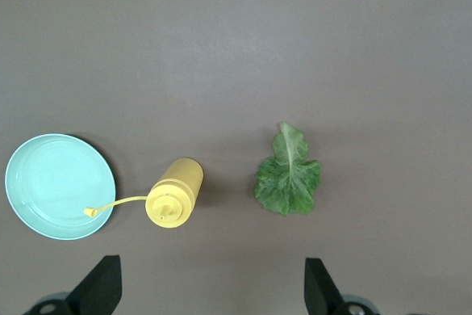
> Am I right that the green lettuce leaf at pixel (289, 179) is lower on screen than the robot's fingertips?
No.
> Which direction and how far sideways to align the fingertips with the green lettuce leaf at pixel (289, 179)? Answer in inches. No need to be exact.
Around 4 in right.
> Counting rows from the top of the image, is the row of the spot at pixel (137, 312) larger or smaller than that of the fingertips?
The row number is larger for the spot at pixel (137, 312).
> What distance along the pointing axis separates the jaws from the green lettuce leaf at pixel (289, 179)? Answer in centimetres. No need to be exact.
It's 39 cm.
